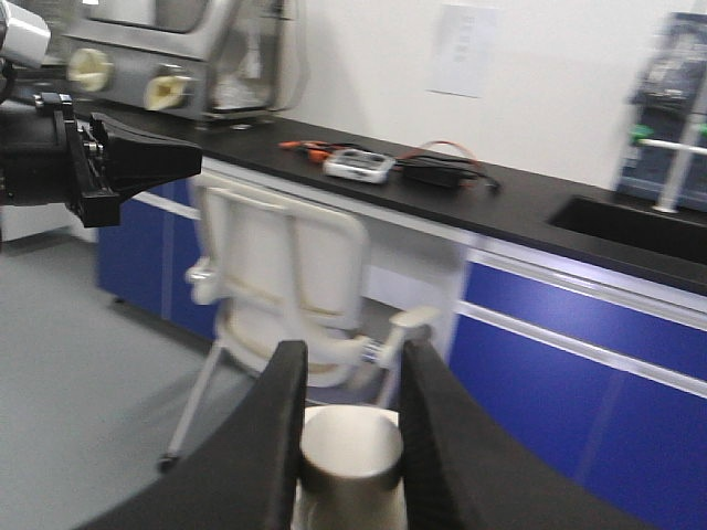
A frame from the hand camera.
the surface at <354, 473> to the surface at <78, 192> straight line (meters) = 0.28
the surface at <394, 192> distance from lens (meters) = 1.46
farther from lens, the surface at <380, 108> or the surface at <382, 186> = surface at <380, 108>
which farther the surface at <354, 473> or the surface at <542, 106> = surface at <542, 106>
distance from camera to the surface at <78, 192> (meters) = 0.32
